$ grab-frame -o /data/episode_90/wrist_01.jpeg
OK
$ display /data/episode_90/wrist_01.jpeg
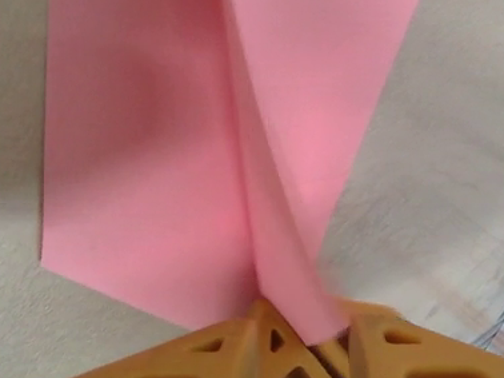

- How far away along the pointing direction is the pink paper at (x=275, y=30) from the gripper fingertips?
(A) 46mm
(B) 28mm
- A
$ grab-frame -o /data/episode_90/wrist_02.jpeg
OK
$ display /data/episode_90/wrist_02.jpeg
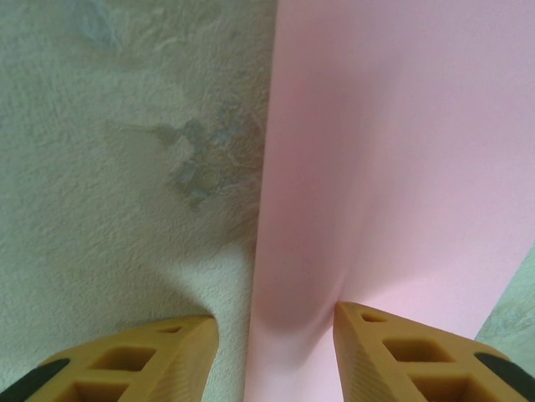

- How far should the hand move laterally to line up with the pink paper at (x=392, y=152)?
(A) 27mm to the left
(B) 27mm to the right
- B
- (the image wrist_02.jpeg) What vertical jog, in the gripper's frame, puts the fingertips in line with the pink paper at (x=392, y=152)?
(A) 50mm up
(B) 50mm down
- A
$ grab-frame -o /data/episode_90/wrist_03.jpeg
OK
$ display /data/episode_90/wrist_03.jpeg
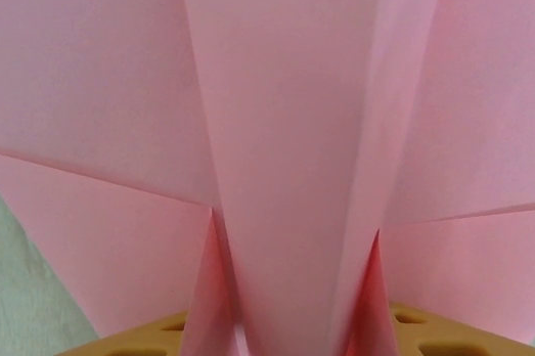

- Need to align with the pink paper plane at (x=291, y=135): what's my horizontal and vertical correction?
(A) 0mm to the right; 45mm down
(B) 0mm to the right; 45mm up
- B
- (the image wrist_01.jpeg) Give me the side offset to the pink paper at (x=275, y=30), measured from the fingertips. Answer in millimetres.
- 5mm to the left
